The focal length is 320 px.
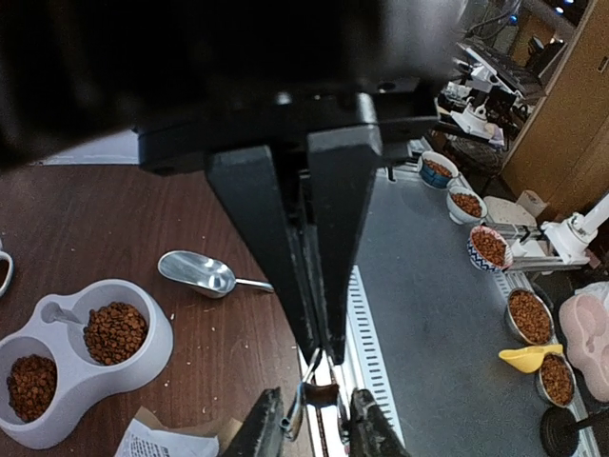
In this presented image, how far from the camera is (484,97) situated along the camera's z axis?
3.444ft

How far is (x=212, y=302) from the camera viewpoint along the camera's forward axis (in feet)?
1.524

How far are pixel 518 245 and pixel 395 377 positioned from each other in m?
0.528

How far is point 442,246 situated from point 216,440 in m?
0.628

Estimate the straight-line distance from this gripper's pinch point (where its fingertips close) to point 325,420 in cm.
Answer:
34.6

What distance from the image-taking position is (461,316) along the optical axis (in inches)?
21.47

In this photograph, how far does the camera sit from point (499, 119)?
130.20 inches

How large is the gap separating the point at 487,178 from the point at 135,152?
1484mm

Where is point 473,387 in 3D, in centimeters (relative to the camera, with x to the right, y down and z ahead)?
(26.7, 24.7, 45.0)

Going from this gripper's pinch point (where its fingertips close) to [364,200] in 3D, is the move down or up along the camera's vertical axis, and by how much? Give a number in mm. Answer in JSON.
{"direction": "up", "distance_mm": 63}

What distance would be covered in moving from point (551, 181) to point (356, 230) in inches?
108.32

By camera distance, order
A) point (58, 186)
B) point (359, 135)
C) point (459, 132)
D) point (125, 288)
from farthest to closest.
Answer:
point (459, 132)
point (58, 186)
point (125, 288)
point (359, 135)

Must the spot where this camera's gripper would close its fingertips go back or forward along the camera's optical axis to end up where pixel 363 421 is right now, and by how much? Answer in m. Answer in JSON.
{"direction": "back", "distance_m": 0.022}

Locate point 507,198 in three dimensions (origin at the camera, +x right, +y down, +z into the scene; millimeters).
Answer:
(1679, -345, 2405)

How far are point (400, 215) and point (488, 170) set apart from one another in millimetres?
940

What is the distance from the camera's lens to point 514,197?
7.999 ft

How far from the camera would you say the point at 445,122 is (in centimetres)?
116.6

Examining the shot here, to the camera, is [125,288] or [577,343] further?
[577,343]

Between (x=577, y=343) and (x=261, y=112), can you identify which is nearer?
(x=261, y=112)

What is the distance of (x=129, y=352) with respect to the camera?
0.362 metres

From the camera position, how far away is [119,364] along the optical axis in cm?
32.0

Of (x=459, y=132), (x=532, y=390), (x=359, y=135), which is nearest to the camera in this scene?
(x=359, y=135)

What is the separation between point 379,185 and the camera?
75.6 centimetres

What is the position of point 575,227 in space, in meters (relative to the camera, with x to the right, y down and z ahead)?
(0.734, -0.032, 0.691)

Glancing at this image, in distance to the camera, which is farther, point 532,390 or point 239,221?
point 532,390

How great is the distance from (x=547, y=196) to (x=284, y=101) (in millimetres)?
2755

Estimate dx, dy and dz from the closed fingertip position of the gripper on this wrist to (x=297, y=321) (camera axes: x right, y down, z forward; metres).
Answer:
(-0.006, -0.027, 0.007)
